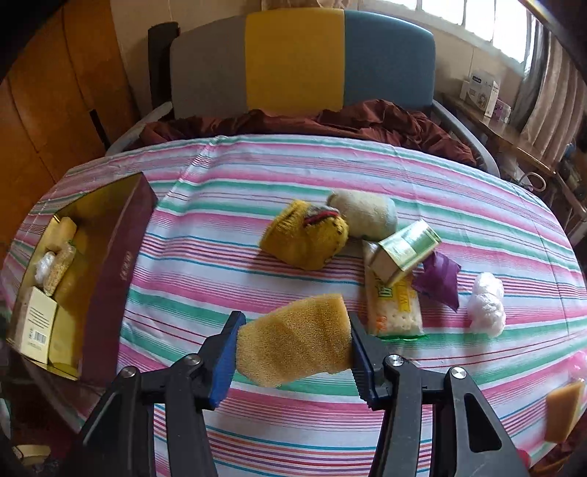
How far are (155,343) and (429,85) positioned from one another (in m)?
1.084

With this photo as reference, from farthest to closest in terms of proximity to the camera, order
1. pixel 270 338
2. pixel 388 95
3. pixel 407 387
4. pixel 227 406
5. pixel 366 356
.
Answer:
pixel 388 95 → pixel 227 406 → pixel 270 338 → pixel 366 356 → pixel 407 387

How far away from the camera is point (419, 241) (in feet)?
0.579

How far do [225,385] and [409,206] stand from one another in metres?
0.294

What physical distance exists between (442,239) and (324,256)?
6.58 inches

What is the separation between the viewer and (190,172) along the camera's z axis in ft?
1.065

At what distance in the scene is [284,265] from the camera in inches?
8.74

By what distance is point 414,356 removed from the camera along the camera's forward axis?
16.5cm

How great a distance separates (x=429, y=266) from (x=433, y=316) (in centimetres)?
5.0

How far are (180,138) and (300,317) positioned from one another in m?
0.579

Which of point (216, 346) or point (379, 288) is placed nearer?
point (216, 346)

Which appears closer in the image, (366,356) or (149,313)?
(366,356)

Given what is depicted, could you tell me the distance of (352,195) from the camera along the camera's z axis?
0.719ft

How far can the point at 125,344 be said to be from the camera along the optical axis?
0.173 metres

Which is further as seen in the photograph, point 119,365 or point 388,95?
point 388,95

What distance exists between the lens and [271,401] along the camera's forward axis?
0.150 meters

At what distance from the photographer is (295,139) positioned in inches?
14.36

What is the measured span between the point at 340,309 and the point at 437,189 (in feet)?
1.029

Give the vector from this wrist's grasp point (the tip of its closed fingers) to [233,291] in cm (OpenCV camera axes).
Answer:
(-5.6, -0.4, 7.7)

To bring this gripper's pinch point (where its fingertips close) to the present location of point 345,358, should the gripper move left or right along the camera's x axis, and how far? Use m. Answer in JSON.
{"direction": "right", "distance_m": 0.023}

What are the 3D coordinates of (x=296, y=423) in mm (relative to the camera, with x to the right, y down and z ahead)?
(4, 129, 139)

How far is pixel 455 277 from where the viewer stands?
174mm

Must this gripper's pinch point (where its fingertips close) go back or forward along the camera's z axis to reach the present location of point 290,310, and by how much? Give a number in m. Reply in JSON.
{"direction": "back", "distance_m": 0.028}

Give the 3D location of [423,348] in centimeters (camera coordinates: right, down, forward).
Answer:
(12.0, 8.3, 16.8)

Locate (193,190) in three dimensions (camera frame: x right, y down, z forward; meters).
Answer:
(-0.146, -0.098, 0.304)

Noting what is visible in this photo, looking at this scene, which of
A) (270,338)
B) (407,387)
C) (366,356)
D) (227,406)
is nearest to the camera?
(407,387)

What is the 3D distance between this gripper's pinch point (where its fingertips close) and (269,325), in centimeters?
3.1
